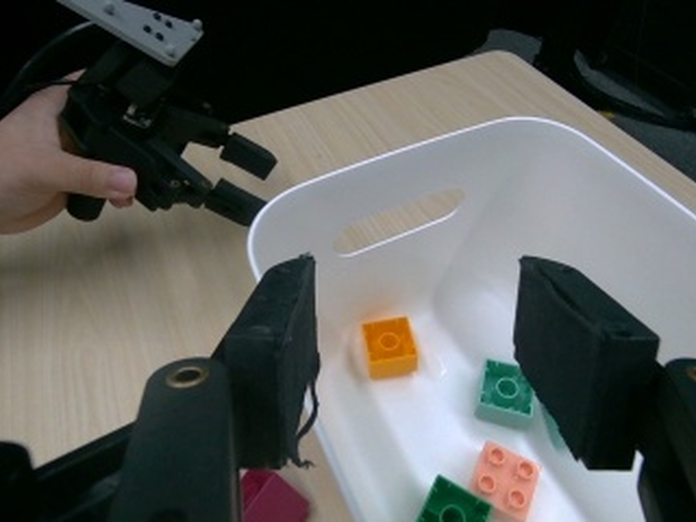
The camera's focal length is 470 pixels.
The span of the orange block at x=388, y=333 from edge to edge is 1.2 inches.
